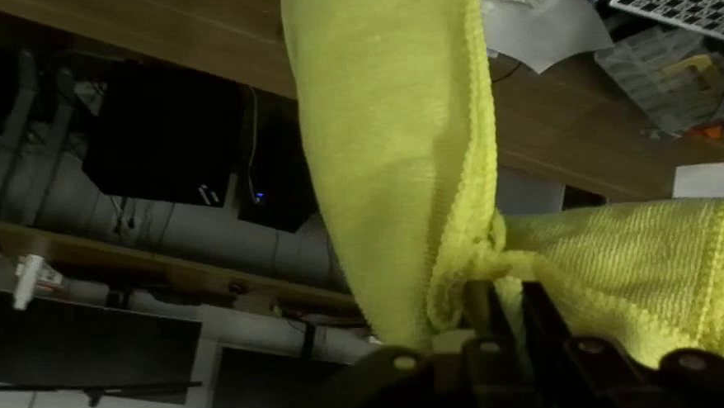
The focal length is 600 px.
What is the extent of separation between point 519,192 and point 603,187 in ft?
0.702

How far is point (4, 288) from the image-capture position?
2.538 meters

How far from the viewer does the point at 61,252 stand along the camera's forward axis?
2.458m

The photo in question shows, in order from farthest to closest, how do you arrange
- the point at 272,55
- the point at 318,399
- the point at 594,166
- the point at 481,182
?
the point at 594,166 → the point at 272,55 → the point at 481,182 → the point at 318,399

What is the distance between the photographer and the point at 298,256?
10.191ft

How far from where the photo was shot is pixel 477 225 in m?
0.170

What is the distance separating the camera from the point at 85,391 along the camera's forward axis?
2399 mm

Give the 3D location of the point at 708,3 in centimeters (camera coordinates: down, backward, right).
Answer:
(-26.0, -78.0, 45.2)

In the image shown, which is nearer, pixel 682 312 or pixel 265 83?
pixel 682 312

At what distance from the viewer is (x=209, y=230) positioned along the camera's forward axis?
9.846 feet

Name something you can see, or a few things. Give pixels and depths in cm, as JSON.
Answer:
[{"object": "yellow cloth", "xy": [378, 104], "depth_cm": 18.4}]

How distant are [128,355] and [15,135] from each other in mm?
1074

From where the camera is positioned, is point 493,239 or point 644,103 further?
point 644,103

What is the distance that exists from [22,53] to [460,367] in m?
2.880

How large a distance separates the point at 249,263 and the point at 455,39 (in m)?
2.905

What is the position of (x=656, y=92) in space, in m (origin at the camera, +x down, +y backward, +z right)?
(-0.186, -0.998, 0.493)

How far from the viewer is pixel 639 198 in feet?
5.030

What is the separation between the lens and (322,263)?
3.147 m
